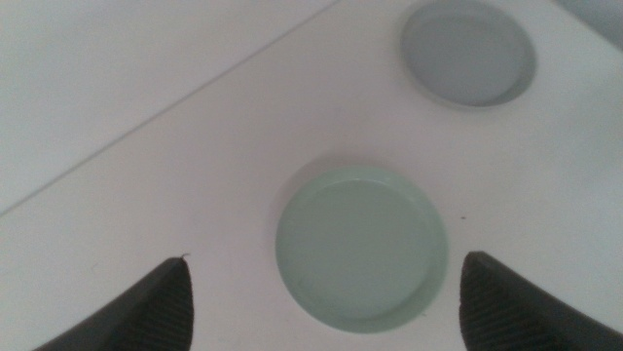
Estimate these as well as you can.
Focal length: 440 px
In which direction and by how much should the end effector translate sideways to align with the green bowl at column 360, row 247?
right by 5.1 cm
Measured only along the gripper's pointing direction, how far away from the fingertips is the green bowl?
about 32.5 cm
